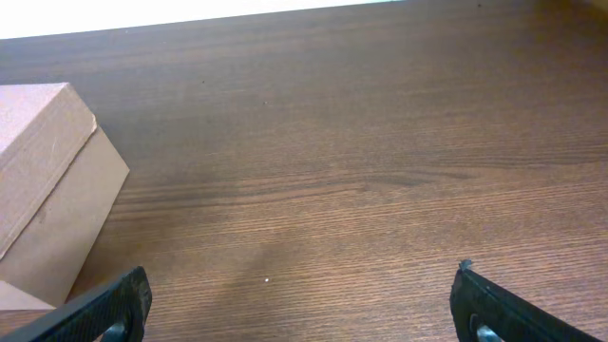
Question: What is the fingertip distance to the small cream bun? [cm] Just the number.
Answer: no small cream bun in view

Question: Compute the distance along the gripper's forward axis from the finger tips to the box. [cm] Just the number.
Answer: 10.9

